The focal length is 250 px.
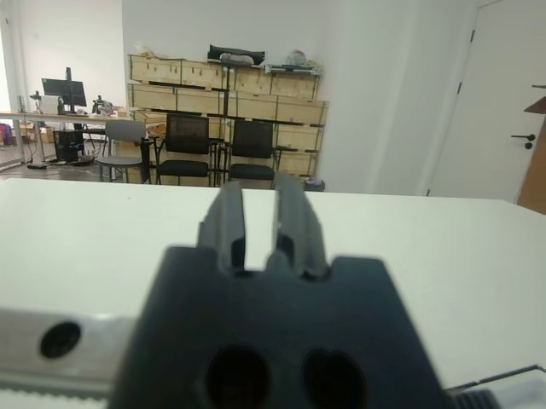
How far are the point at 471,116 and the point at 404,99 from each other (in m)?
0.534

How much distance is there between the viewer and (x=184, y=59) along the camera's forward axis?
2656mm

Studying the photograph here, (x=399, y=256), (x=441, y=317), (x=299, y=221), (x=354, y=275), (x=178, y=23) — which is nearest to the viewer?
(x=354, y=275)

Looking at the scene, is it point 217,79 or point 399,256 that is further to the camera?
point 217,79

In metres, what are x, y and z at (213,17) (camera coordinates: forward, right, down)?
(2.591, -0.459, -1.951)

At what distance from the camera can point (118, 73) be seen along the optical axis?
369.1 cm

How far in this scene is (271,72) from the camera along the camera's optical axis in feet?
8.536

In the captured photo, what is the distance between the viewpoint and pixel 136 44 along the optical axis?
2628 millimetres

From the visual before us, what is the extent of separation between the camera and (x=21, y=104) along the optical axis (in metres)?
3.837

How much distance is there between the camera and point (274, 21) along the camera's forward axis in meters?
2.609

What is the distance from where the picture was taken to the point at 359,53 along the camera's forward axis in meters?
2.228

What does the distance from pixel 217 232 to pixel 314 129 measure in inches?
109.45

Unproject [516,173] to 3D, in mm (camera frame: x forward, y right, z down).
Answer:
(1630, 1716, -216)

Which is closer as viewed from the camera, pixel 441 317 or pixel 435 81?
pixel 441 317

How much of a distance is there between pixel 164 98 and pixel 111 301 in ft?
9.446

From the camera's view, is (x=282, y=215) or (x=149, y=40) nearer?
(x=282, y=215)

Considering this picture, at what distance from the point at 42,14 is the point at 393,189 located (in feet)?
17.346

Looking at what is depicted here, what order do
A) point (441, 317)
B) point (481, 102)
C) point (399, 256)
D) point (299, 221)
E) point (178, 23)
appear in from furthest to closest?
point (178, 23), point (481, 102), point (399, 256), point (441, 317), point (299, 221)

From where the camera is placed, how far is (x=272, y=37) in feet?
8.724

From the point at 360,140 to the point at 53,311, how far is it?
267.6 centimetres

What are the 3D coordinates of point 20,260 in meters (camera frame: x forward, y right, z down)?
(0.304, -0.293, 0.067)

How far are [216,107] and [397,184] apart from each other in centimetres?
202.5

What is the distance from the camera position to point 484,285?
33.4 cm
